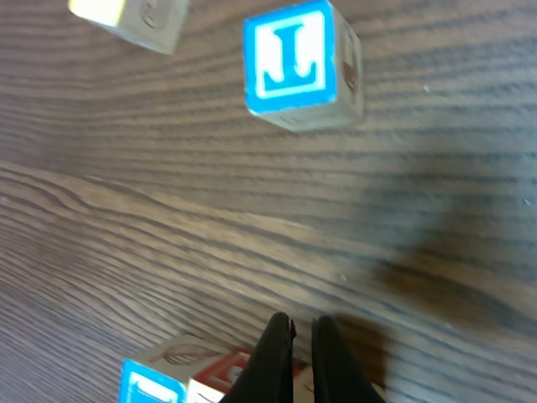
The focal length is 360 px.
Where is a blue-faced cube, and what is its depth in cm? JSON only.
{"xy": [301, 43], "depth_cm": 10.6}
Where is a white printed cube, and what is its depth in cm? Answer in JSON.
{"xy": [144, 21], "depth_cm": 14.7}
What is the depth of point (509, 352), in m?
0.109
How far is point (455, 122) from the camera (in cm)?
11.7
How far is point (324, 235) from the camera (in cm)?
13.3
